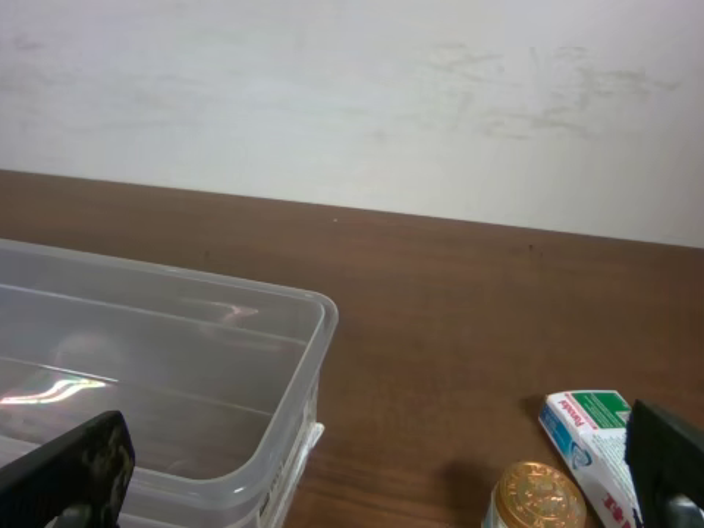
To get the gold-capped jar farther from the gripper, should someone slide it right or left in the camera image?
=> Right.
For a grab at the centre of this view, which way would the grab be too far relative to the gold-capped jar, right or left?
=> Left.
